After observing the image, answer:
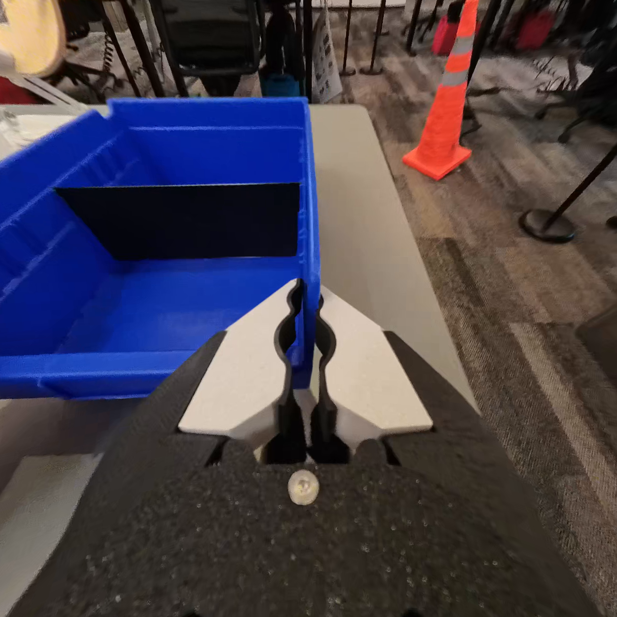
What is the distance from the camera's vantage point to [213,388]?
0.074 metres

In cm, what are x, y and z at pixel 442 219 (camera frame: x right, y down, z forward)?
(71.1, -46.8, 136.9)

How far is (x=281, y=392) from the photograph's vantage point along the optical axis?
0.073 meters

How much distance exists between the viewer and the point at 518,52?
10.331 feet

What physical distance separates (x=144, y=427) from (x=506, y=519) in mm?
80

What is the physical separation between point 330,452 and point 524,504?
0.444 feet

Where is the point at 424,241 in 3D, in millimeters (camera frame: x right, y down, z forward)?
(568, -328, 1274)

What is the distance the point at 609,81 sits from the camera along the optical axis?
6.313 feet

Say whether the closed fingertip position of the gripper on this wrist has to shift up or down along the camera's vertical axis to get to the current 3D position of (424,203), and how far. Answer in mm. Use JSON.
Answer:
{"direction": "up", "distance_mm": 573}

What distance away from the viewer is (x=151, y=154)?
300mm

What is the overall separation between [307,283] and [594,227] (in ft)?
6.382

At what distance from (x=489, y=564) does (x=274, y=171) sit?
35.8 centimetres

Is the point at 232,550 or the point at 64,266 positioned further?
the point at 64,266

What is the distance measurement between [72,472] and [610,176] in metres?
2.647

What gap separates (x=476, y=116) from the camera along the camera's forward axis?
2.101 meters

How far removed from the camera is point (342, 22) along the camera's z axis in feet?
12.761

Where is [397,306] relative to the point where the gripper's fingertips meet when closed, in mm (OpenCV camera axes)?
(86, 13, 96)

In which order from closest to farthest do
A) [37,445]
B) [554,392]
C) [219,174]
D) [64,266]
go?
[37,445] → [64,266] → [219,174] → [554,392]

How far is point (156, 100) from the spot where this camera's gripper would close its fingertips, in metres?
0.276

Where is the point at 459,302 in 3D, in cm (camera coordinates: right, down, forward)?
(62.2, -2.6, 106.7)

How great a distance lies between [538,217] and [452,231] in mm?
447

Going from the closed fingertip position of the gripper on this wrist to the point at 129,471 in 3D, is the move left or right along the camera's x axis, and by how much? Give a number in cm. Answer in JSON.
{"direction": "left", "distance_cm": 3.8}

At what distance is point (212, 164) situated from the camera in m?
0.314

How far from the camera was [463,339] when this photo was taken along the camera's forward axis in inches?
38.31

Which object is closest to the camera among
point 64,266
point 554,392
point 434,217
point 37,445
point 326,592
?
point 326,592

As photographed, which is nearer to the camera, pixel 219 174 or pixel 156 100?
pixel 156 100
